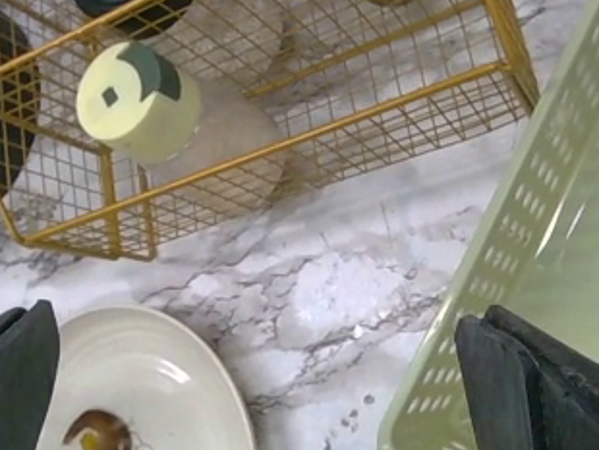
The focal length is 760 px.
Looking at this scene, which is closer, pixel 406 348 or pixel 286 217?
pixel 406 348

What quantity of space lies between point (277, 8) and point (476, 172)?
158mm

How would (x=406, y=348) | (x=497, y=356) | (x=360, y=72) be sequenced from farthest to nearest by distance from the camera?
(x=360, y=72), (x=406, y=348), (x=497, y=356)

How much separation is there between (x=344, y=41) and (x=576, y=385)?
0.375 meters

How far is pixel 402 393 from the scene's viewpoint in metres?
0.324

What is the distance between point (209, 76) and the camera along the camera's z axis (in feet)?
1.354

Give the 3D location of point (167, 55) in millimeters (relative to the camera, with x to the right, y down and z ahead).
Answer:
(-64, -83, 367)

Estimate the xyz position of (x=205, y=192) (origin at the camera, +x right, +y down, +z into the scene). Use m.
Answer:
(-0.047, -0.016, 0.379)

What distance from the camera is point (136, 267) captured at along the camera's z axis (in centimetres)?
49.8

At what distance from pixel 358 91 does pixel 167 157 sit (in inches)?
5.56

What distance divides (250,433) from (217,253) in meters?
0.114

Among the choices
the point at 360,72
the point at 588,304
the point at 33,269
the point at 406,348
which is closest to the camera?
the point at 588,304

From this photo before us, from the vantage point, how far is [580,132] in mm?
367

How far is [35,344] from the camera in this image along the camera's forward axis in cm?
13.7

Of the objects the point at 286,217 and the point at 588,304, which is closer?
the point at 588,304

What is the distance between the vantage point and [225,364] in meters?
0.459

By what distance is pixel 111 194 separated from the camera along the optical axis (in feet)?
1.532

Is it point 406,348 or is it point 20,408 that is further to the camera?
point 406,348

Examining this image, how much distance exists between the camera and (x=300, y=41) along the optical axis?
463mm

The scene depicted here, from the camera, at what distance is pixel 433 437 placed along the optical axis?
1.170ft

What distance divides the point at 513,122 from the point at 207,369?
0.739 feet

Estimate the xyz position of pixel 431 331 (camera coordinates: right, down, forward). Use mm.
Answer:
(56, 45, 320)

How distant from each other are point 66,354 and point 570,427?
449mm
